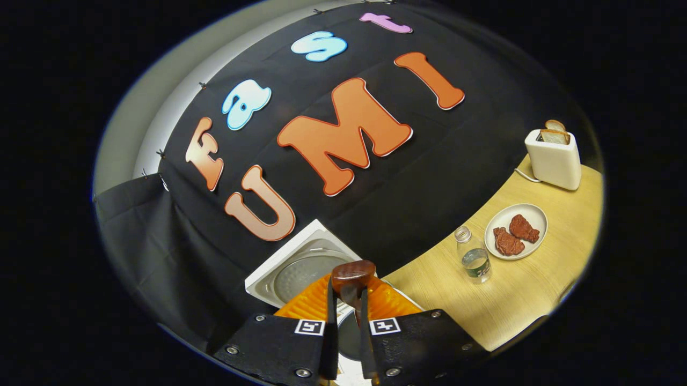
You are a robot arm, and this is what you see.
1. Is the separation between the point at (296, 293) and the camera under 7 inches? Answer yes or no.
No.
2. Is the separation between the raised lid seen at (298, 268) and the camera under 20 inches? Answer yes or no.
Yes.
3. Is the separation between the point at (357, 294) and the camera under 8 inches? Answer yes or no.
Yes.
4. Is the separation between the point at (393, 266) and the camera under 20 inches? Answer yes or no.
No.
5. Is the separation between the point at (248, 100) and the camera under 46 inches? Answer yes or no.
Yes.
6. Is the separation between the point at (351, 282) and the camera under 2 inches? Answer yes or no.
No.
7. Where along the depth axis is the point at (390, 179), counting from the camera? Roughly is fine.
21 inches.
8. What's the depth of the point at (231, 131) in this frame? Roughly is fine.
21 inches.
